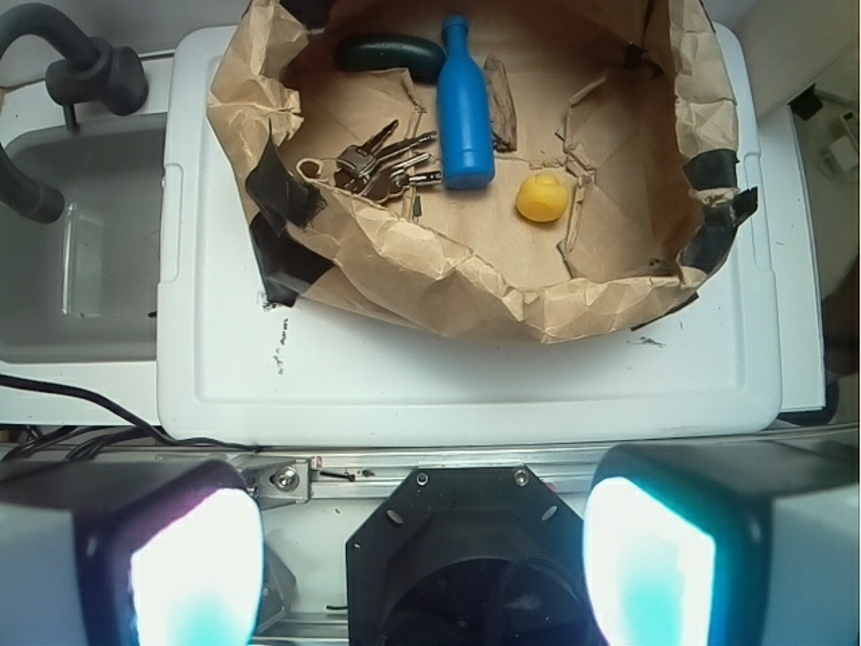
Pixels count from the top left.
Operator: Could you check which is nearer to the camera, the yellow duck or the brown paper bowl?
Robot: The brown paper bowl
Operator: For a two-finger grasp, how wide is the yellow duck?
Robot: About 1.4 in
Operator: How far away does the blue bottle sit from the point where this was shot?
Robot: About 10.7 in
